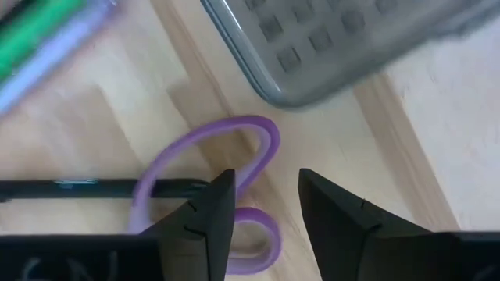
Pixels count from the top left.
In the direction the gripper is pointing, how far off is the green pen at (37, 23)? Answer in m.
0.038
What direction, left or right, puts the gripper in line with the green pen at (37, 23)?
left
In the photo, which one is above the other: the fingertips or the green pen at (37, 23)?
the green pen at (37, 23)
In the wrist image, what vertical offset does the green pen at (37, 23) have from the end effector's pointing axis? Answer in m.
up: 0.066
